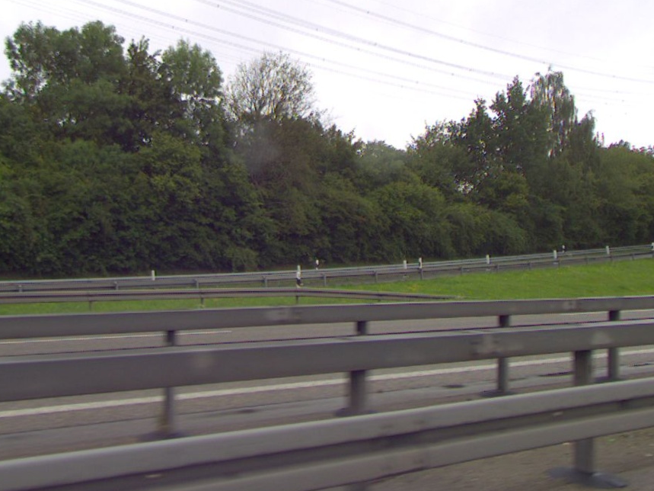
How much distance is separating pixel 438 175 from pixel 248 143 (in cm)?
2393

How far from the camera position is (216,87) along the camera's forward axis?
46.3 metres

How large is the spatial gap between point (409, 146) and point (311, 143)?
1795 centimetres

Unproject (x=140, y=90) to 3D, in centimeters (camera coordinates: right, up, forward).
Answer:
(-1138, 907, 4457)

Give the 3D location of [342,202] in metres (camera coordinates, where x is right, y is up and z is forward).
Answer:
(0.93, 2.91, 53.88)

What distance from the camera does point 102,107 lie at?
44.7 m

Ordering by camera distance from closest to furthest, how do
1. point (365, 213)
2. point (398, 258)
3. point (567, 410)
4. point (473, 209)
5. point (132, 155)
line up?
point (567, 410) → point (132, 155) → point (398, 258) → point (365, 213) → point (473, 209)

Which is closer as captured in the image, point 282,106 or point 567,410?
point 567,410

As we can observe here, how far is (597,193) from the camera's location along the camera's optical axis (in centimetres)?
8035

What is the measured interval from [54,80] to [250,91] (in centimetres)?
1292

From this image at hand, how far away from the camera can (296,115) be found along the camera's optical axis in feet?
161

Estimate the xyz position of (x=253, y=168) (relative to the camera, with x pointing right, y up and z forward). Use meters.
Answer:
(-5.15, 5.09, 51.45)

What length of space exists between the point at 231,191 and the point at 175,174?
5834 millimetres

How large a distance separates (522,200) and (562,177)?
29.5 ft

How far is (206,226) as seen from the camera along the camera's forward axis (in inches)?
1787

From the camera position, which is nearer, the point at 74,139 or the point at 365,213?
the point at 74,139

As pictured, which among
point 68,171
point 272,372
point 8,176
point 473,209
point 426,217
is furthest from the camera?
point 473,209

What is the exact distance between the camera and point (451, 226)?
6431 cm

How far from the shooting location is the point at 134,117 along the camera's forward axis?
144 feet

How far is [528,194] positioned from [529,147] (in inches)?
170

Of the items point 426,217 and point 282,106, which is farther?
point 426,217

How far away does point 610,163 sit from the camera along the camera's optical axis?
84108mm

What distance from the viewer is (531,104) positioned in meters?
73.7
